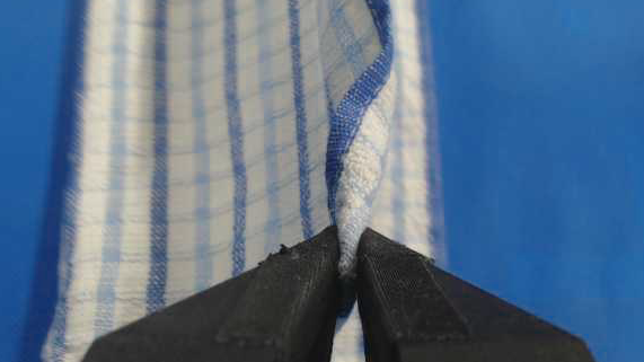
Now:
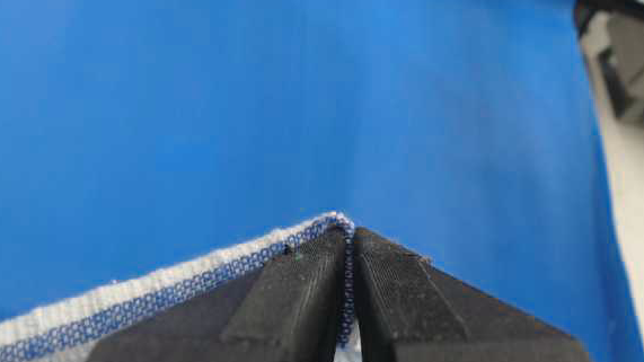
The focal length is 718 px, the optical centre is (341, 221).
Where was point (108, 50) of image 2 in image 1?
out of view
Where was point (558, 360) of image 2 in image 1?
on the gripper
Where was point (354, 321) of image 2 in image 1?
moved
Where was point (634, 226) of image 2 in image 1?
out of view
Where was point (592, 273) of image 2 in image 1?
out of view
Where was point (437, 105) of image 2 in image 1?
out of view
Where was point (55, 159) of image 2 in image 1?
out of view
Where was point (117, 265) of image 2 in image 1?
out of view
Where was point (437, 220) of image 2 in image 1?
out of view
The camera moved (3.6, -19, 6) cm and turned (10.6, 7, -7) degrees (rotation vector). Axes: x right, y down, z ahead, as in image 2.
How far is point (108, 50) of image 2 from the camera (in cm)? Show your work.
Same point in image 1: out of view, so can't triangulate
Depth by eye ~ 36.2 cm
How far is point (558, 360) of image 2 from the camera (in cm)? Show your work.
Same point in image 1: it moves with the camera, so can't triangulate
Depth by eye ~ 8.6 cm
